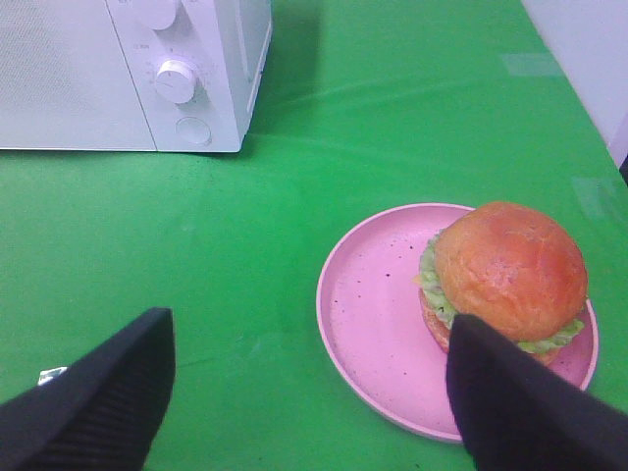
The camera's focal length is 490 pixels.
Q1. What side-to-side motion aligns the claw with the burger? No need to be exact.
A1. 0.12m to the right

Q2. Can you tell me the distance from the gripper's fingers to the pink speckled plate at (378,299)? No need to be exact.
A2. 0.30m

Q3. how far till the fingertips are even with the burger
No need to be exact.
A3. 0.17m

